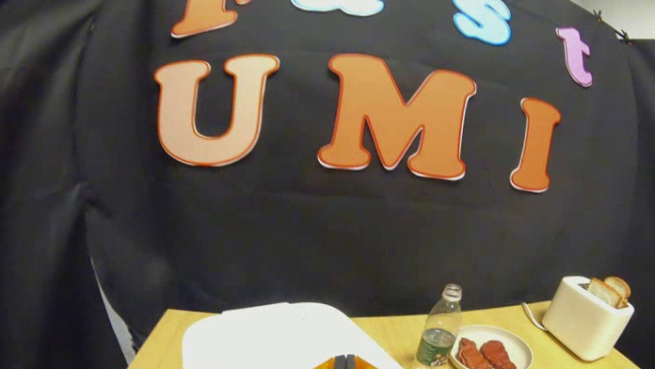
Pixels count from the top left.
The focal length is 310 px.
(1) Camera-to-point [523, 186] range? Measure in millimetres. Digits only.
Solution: 696
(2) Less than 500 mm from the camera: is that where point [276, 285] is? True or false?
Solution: false
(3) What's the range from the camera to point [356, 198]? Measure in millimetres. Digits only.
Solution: 677
